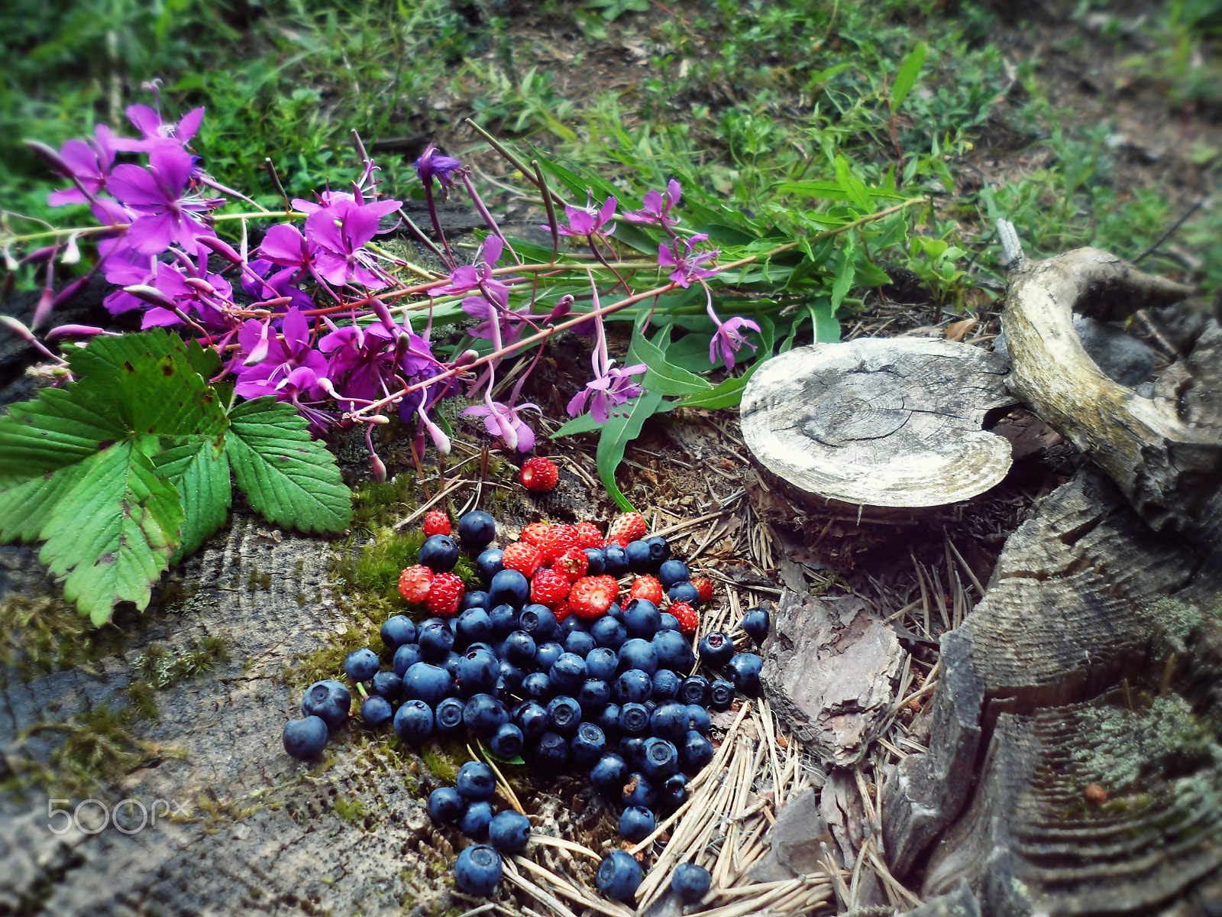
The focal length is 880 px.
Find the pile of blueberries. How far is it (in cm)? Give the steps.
Location: (544, 702)
Endpoints: (309, 688), (757, 691)
Apparent span = √((757 − 309)² + (691 − 688)²) = 448 px
Physical span ≈ 10.8 cm
Distance = focal length × physical span ÷ apparent span = 880 × 10.8 ÷ 448 = 21.2 cm
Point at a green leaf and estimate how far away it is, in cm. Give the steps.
Location: (113, 532)
Endpoints: (89, 619), (138, 450)
Apparent span = √((138 − 89)² + (619 − 450)²) = 176 px
Physical span ≈ 3.9 cm
Distance = focal length × physical span ÷ apparent span = 880 × 3.9 ÷ 176 = 19.5 cm
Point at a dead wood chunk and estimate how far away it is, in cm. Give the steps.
Location: (880, 421)
Endpoints: (741, 416), (1007, 443)
Apparent span = √((1007 − 741)² + (443 − 416)²) = 267 px
Physical span ≈ 7.2 cm
Distance = focal length × physical span ÷ apparent span = 880 × 7.2 ÷ 267 = 23.7 cm
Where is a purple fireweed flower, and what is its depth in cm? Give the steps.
Location: (162, 201)
Endpoints: (150, 153), (189, 251)
Apparent span = √((189 − 150)² + (251 − 153)²) = 105 px
Physical span ≈ 2.3 cm
Distance = focal length × physical span ÷ apparent span = 880 × 2.3 ÷ 105 = 19.3 cm
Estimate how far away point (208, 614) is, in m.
0.200
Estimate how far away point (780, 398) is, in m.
0.245
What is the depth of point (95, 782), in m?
0.167
